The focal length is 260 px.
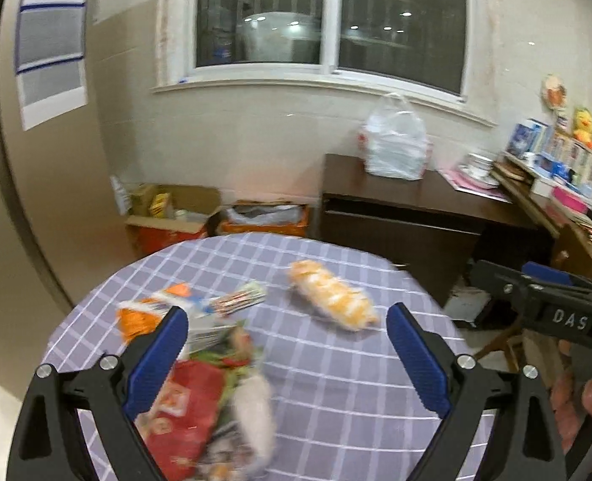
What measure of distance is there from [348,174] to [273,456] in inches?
33.25

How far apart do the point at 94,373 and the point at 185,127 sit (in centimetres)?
127.3

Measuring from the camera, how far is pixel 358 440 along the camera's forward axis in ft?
0.622

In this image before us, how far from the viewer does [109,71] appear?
898 millimetres

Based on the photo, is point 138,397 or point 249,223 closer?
point 138,397

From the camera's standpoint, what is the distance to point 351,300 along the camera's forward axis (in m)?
0.293

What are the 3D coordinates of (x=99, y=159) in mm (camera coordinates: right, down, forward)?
(-757, -310, 758)

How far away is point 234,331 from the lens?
23.6 cm

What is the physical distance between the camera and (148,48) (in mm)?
841

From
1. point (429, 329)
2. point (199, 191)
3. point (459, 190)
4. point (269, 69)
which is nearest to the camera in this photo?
point (429, 329)

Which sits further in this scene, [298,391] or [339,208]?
[339,208]

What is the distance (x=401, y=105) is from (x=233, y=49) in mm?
823

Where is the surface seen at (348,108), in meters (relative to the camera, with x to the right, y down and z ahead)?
(0.222, -0.543, 0.967)

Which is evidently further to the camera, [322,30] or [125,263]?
[125,263]

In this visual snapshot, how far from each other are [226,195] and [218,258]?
0.958 m

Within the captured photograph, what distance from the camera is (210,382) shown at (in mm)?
190

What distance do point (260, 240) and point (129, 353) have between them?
0.368m

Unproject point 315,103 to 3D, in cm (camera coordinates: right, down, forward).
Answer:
(8.6, -56.5, 97.0)

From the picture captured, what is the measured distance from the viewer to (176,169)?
4.011 ft

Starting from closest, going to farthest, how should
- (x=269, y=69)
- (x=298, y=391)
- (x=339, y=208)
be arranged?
(x=298, y=391), (x=339, y=208), (x=269, y=69)

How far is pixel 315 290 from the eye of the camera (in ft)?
0.994

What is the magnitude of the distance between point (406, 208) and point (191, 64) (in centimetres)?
119.6

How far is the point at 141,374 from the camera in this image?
0.210 ft
